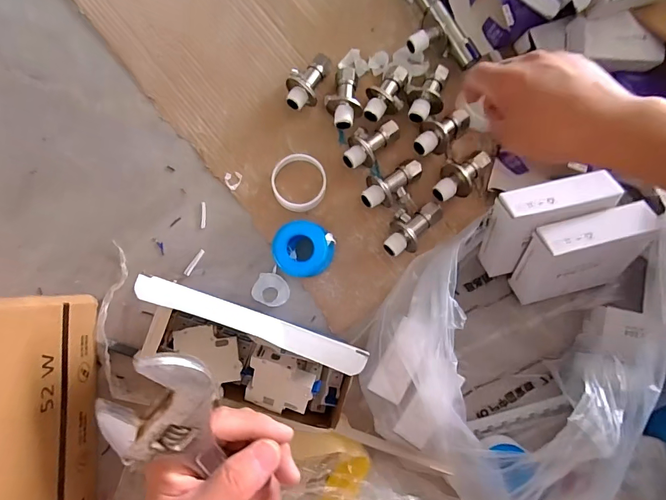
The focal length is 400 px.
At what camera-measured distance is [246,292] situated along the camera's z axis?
0.489 meters

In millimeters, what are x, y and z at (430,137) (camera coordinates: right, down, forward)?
(114, -134, 491)

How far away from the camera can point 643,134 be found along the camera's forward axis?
297mm

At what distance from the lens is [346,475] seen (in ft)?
1.423

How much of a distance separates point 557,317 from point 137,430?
470mm

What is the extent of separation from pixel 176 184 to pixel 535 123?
15.41 inches

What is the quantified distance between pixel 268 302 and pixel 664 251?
0.406 meters

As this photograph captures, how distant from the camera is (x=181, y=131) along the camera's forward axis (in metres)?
0.496

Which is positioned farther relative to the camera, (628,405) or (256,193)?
(256,193)

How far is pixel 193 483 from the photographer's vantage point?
0.240m

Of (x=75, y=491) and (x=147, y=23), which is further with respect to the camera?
(x=147, y=23)

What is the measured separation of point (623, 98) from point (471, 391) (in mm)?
339

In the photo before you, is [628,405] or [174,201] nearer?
[628,405]

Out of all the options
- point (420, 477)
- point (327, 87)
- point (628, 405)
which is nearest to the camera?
point (628, 405)

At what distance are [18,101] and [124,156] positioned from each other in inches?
6.08

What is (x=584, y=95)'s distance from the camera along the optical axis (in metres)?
0.312

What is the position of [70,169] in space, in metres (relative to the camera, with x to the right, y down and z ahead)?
(-0.331, -0.101, 0.483)

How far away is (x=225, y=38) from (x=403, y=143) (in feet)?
0.885

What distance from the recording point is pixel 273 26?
1.719 feet

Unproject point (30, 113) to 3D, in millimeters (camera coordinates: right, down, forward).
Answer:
(-384, -173, 482)

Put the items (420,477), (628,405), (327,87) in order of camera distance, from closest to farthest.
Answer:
(628,405) → (420,477) → (327,87)

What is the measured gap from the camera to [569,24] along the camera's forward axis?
0.496 metres

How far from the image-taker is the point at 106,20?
50.9 cm
